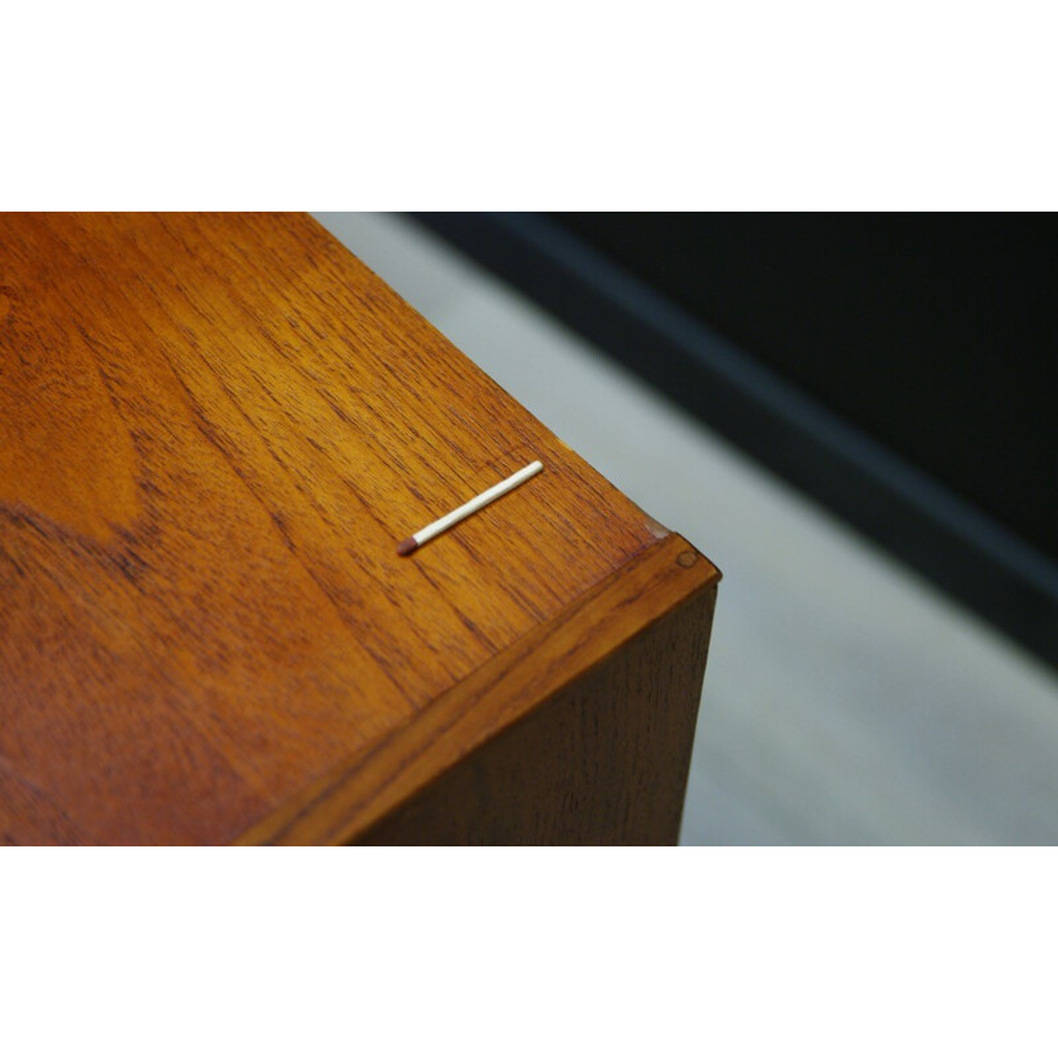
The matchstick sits 0.49 metres from the camera.
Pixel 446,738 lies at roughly 0.45 metres from the camera.
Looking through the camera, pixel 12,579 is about 0.48 metres away.
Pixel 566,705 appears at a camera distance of 0.47 metres.
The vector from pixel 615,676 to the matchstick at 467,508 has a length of 0.06 metres.
